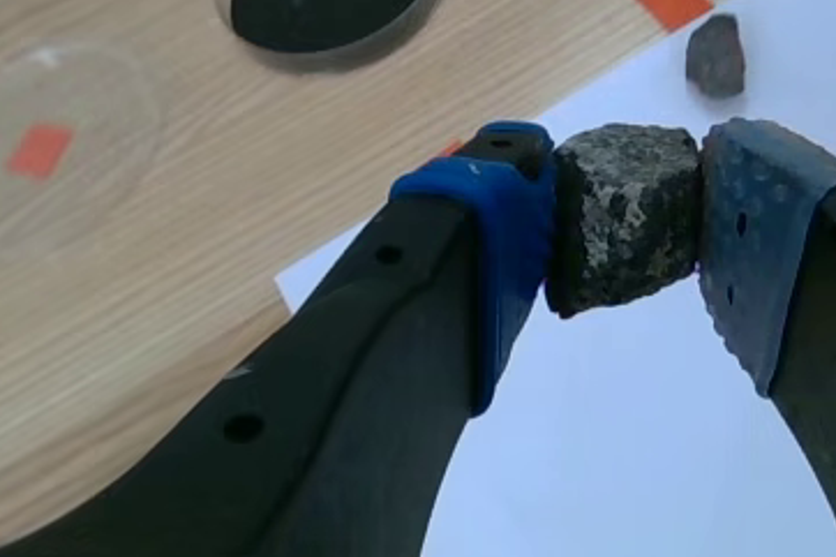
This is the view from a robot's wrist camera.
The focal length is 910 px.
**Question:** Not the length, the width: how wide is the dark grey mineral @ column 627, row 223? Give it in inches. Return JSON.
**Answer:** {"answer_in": 0.9}

